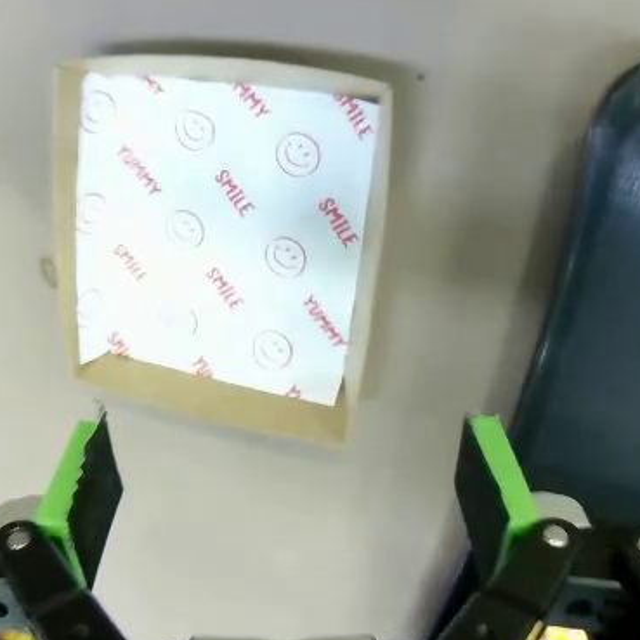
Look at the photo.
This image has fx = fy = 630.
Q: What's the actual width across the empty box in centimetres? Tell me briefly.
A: I'd say 13.5 centimeters.
